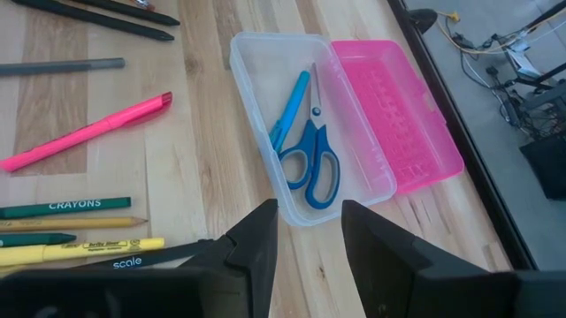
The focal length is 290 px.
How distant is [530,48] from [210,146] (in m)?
3.794

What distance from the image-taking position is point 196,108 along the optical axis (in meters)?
0.291

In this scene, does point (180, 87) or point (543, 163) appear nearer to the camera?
point (180, 87)

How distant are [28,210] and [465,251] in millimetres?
452

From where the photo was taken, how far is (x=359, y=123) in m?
0.339

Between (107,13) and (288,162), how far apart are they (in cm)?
24.2

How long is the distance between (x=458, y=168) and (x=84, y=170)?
0.416 meters

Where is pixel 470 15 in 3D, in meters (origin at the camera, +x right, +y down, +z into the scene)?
(1.943, -1.515, 2.960)

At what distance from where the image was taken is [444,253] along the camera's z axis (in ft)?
0.213

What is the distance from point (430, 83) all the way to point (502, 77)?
115.76 inches

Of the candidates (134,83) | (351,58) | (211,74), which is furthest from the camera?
(351,58)

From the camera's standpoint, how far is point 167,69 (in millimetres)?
295

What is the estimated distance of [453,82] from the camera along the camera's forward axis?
2.293m

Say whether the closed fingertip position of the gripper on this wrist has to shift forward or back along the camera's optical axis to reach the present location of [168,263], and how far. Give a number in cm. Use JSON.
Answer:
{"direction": "forward", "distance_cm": 11.5}

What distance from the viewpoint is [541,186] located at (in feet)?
7.126

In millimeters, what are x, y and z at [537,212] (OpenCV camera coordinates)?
(1805, 370, 2021)

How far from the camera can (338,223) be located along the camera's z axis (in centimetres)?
30.4

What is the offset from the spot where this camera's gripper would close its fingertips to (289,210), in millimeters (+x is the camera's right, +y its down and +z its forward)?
(-5, 26, 145)

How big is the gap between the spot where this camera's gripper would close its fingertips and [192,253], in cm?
16.0

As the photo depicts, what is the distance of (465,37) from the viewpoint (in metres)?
2.705

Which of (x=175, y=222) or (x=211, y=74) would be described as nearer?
(x=175, y=222)

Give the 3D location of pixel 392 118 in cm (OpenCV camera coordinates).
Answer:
(15.3, -5.9, 40.3)

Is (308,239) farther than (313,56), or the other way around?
(313,56)

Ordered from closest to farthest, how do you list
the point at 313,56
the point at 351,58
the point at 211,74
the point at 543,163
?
the point at 211,74 → the point at 313,56 → the point at 351,58 → the point at 543,163

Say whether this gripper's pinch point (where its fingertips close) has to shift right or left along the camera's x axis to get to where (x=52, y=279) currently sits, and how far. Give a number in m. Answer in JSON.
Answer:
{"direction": "left", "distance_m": 0.039}

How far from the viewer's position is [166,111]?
0.904ft

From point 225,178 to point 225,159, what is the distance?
2.0 cm
